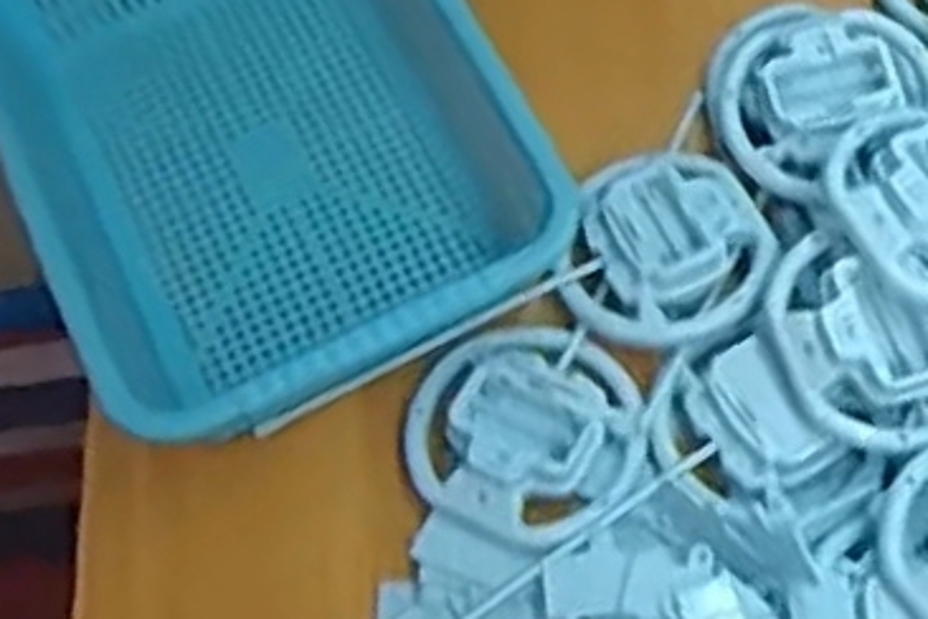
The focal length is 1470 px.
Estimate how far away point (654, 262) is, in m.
0.662
